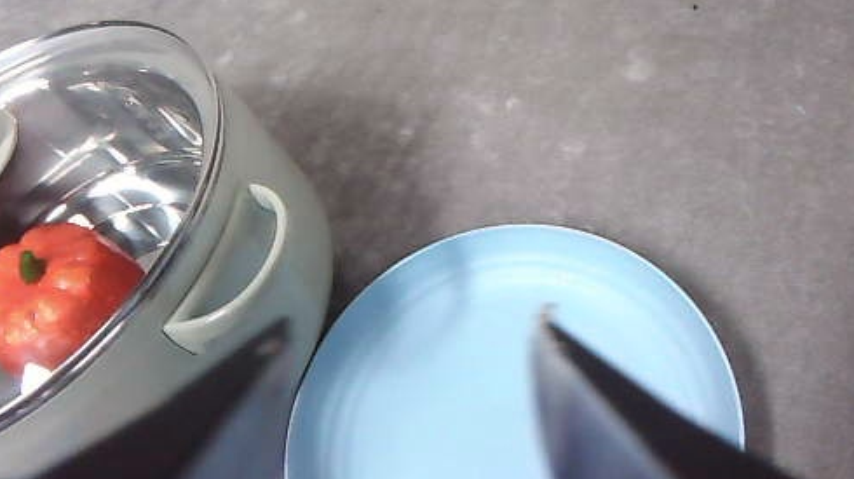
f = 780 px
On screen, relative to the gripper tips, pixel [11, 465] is lower.
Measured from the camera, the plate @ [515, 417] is 362 millimeters away.
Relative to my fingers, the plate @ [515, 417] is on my right.
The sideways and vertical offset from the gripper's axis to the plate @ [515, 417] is 47 millimeters right and 158 millimeters down.
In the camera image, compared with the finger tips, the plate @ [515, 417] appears lower.
